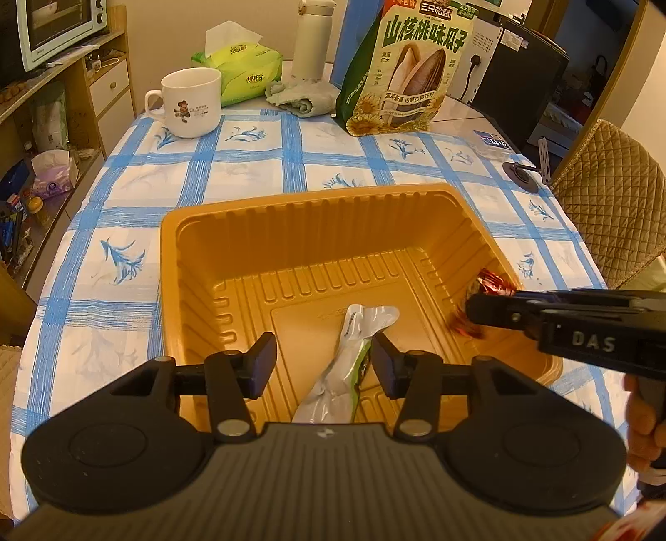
<question>What's the depth to the point at (450, 235)? Use a full sentence.</question>
<answer>In camera coordinates, the point at (450, 235) has a depth of 11.5 inches.</answer>
<question>What's the additional depth of the point at (292, 148) compared with the point at (216, 205)? Use a full sentence.</question>
<answer>The depth of the point at (292, 148) minus the depth of the point at (216, 205) comes out to 6.7 inches.</answer>
<question>Say whether the point at (93, 253) is located less than 6.9 inches from the camera that shot this.</question>
<answer>No.</answer>
